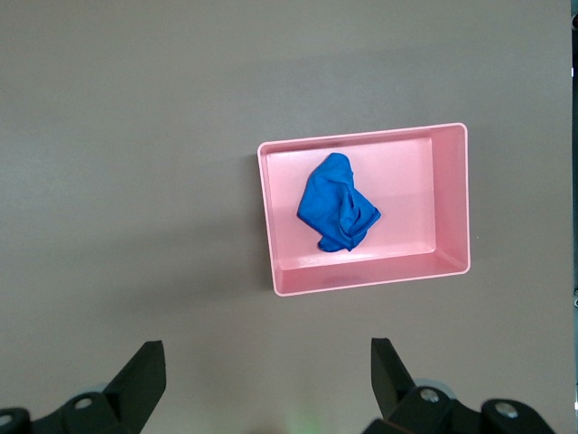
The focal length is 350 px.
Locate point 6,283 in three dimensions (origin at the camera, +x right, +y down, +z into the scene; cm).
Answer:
(-50.8, 11.6, 61.8)

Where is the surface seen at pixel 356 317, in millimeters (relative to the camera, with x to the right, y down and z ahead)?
(123, 188, 662)

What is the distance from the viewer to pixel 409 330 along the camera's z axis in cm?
67.1

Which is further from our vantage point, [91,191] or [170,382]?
[170,382]

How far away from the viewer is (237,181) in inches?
24.07

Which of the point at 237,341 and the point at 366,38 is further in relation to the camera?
the point at 237,341

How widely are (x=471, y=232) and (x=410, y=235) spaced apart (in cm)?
11.6

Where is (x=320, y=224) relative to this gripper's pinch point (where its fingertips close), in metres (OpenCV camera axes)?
(0.061, -0.049, 0.447)

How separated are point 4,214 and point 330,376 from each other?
658 mm

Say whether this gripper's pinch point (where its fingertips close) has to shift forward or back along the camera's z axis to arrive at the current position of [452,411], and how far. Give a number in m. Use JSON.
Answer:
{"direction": "back", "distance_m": 0.065}

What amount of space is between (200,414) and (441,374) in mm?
482

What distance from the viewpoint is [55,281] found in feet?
2.04

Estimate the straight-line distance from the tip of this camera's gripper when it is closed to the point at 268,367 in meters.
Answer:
0.55

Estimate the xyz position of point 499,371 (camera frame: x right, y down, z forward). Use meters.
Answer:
(0.418, 0.306, 0.694)

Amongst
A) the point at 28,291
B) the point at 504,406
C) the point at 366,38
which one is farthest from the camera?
the point at 28,291

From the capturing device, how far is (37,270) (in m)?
0.62

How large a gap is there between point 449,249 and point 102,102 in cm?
64.1

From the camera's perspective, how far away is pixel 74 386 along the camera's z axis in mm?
655

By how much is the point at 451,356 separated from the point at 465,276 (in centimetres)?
16.5

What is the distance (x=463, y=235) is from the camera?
0.56m

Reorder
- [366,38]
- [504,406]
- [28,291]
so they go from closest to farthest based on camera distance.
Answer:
[504,406]
[366,38]
[28,291]

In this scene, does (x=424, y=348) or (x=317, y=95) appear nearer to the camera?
(x=317, y=95)

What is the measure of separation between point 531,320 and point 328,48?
64.3cm

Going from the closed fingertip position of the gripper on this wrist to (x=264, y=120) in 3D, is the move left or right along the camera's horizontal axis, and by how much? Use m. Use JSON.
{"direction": "left", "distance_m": 0.035}

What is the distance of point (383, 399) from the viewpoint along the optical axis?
12.9cm

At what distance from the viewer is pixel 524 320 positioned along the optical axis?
67.9cm

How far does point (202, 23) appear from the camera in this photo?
0.57 metres
